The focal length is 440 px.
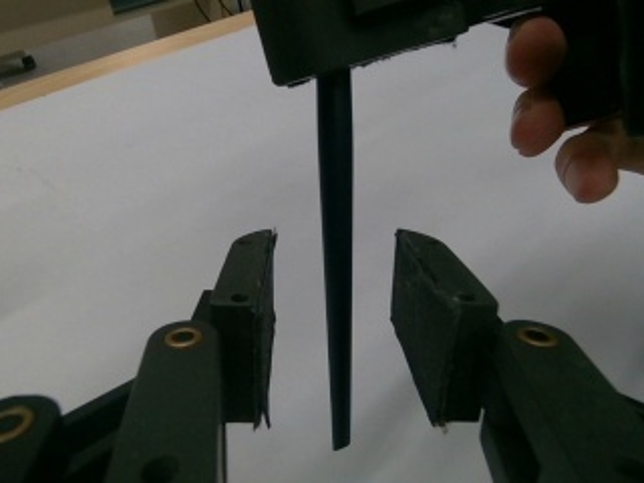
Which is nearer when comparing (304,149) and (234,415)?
(234,415)

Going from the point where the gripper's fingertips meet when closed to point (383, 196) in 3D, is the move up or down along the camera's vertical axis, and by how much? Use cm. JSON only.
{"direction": "up", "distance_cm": 3.4}

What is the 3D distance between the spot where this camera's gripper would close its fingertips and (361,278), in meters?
0.11

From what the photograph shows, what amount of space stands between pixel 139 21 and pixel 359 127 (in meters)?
2.21

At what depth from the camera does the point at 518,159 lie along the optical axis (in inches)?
11.37

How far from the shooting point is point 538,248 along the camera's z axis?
0.768 feet

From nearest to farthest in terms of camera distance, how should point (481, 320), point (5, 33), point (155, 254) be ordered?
point (481, 320), point (155, 254), point (5, 33)

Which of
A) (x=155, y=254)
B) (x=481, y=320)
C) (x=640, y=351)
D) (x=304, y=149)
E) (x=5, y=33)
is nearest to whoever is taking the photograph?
(x=481, y=320)

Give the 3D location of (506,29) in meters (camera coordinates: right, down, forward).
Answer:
(0.180, -0.209, 0.440)

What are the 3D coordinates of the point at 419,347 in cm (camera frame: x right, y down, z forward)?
(2.0, 2.1, 9.0)

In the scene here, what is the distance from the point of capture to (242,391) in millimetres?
79

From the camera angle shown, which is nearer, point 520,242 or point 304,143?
point 520,242

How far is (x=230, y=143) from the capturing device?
0.990ft

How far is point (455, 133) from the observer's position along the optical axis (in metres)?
0.31

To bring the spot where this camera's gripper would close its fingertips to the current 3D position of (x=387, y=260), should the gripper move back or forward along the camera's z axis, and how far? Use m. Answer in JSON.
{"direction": "forward", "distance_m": 0.113}

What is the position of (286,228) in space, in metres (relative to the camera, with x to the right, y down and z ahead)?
(-0.020, -0.007, 0.243)

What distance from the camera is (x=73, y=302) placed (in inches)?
8.05

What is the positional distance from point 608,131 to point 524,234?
0.09m

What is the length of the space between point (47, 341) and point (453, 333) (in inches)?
7.43

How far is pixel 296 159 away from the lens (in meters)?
0.29

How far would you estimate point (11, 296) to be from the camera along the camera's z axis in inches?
8.13

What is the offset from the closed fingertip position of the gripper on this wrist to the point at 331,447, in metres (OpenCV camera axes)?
(0.002, 0.069, 0.047)

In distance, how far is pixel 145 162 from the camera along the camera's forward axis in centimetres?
28.7

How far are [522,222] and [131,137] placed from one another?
0.26 metres

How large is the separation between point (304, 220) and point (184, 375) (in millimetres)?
188

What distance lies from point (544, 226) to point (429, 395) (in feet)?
0.64

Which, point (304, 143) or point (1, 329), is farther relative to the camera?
point (304, 143)
